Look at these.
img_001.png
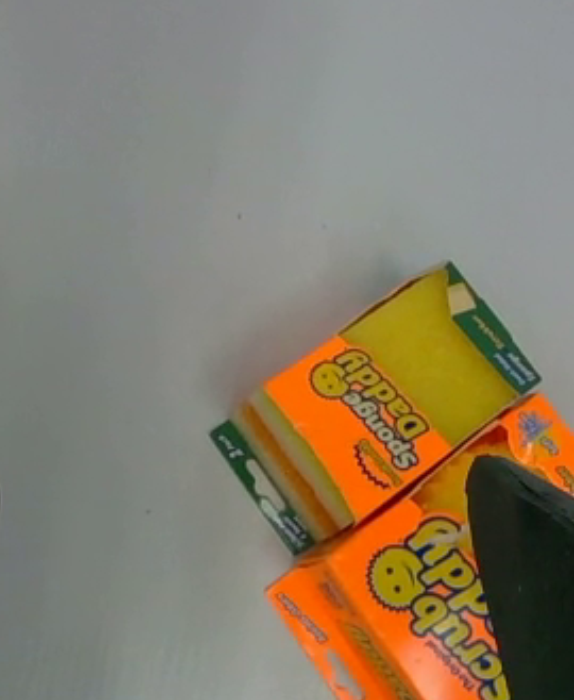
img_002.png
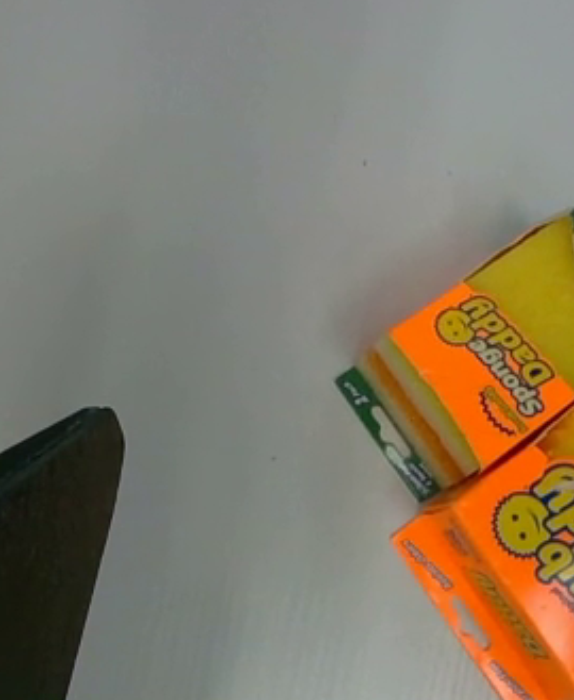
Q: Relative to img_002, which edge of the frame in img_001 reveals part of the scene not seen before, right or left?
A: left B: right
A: B: right
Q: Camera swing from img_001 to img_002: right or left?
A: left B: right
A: A: left
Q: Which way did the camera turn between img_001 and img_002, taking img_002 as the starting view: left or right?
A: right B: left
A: A: right
